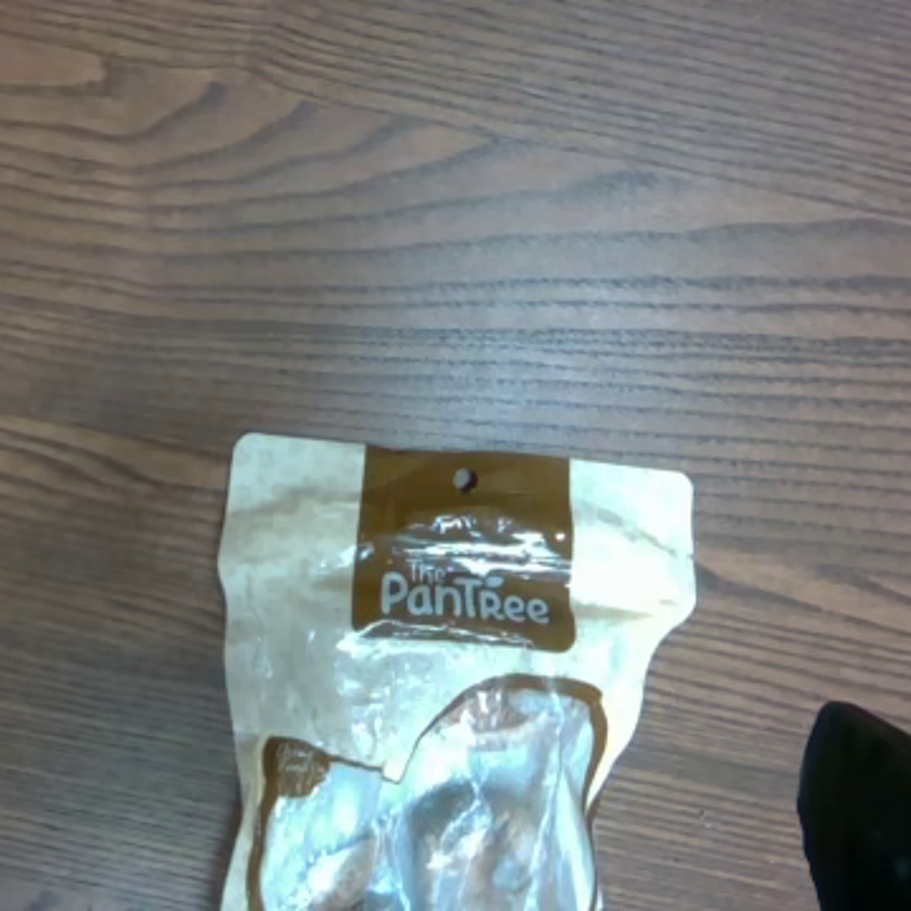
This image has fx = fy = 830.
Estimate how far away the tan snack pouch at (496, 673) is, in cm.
27.8
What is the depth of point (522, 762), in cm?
26.2
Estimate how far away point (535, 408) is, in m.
0.277
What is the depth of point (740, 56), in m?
0.271
